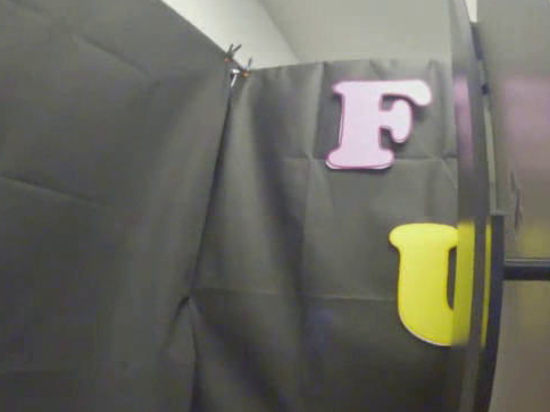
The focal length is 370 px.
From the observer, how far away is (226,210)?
3.596 feet

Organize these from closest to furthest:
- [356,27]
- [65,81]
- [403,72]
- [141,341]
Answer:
[65,81]
[141,341]
[403,72]
[356,27]

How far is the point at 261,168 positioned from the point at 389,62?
23.27 inches

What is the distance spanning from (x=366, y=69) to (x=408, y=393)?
1154mm

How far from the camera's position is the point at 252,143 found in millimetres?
1140

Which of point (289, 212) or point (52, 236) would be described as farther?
point (289, 212)

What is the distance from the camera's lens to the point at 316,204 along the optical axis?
103.6cm

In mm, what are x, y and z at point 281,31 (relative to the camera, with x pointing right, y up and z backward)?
(-21, 1494, -2449)

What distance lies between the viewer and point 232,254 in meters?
1.056

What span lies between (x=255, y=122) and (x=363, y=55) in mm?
1934

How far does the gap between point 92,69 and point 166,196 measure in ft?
1.462

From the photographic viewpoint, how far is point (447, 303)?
0.829 m

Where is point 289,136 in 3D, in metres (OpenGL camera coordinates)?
(0.038, 0.246, -1.117)

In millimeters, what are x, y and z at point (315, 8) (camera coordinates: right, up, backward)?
(193, 1559, -2161)

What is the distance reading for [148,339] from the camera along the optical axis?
882mm

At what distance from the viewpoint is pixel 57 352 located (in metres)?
0.660

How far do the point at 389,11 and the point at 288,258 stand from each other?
81.72 inches

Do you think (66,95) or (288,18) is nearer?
(66,95)

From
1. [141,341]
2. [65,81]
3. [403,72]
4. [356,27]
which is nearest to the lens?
[65,81]

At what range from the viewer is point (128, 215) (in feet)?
2.877

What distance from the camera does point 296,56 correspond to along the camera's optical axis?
2713mm

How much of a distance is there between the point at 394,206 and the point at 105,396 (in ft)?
3.209

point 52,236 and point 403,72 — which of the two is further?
point 403,72
